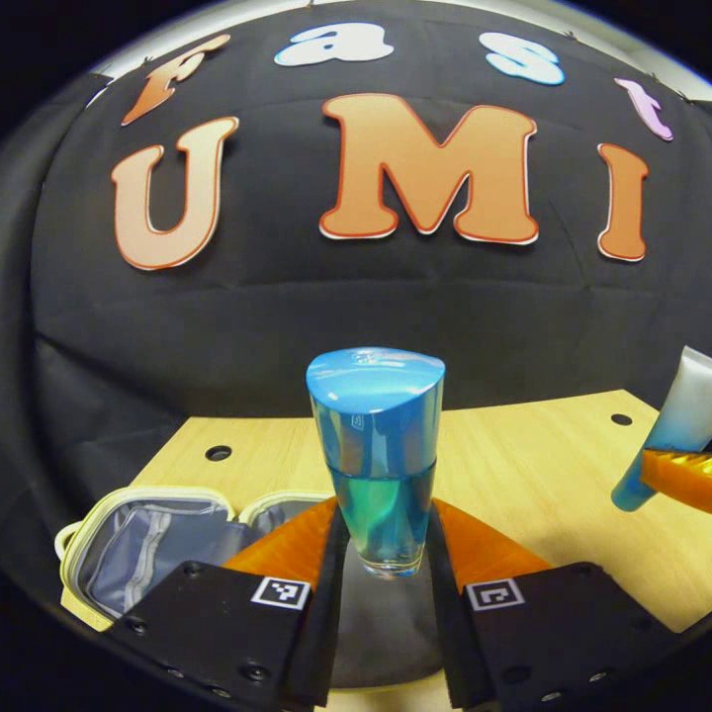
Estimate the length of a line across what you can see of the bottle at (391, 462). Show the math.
Physical span ≈ 3.4 cm
Endpoints: (324, 456), (434, 467)
Span in pixels = √((434 - 324)² + (467 - 456)²) = 111 px
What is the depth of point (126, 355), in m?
0.540
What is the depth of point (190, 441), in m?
0.581
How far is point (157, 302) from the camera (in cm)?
50.1
